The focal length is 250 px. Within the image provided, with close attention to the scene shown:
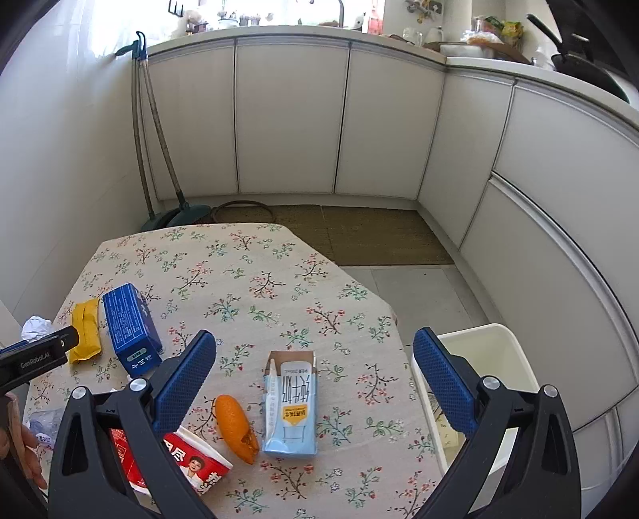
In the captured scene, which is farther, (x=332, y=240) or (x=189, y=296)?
(x=332, y=240)

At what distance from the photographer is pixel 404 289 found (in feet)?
2.483

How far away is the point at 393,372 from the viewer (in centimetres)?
27.9

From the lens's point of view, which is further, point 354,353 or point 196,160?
point 196,160

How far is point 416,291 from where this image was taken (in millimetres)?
751

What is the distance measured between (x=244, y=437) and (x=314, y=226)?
85.2 centimetres

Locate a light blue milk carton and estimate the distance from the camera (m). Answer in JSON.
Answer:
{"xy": [290, 407], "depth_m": 0.220}

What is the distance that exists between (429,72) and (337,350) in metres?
1.021

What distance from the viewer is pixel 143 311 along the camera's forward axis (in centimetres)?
27.7

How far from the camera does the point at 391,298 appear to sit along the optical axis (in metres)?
0.725

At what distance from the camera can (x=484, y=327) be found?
1.075 feet

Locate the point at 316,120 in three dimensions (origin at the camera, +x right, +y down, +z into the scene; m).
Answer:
(0.007, -0.531, 0.802)

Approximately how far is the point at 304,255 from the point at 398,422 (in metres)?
0.313

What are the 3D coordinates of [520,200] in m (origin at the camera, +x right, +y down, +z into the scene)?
(0.556, -0.173, 0.475)

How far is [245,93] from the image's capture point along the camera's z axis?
69.6 centimetres

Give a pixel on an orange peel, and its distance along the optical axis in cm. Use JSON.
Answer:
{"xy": [235, 427], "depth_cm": 19.4}

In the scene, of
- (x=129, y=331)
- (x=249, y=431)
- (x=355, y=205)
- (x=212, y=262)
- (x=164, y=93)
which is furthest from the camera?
(x=355, y=205)

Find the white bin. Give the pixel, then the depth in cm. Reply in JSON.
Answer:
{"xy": [485, 367], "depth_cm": 35.8}

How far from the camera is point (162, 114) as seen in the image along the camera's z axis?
677 mm

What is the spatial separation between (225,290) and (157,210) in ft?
2.844
